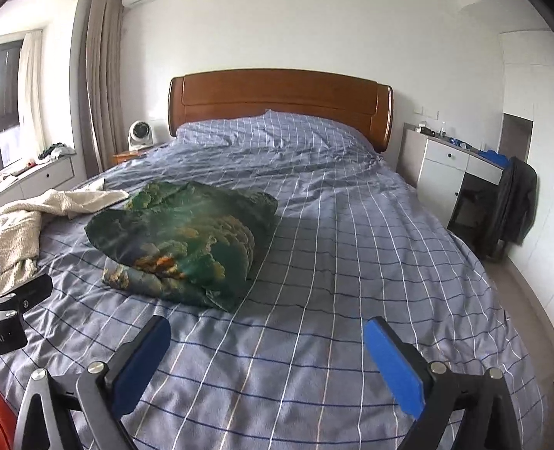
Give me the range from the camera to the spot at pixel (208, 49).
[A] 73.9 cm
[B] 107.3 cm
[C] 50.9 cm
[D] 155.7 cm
D

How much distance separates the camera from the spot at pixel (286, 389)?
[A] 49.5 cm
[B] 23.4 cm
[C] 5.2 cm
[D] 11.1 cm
B

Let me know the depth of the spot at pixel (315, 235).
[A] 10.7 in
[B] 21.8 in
B

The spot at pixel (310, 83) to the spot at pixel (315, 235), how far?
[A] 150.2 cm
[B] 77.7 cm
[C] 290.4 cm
A

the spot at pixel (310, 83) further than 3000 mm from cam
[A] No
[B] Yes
A

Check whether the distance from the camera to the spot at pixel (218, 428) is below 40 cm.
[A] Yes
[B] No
A

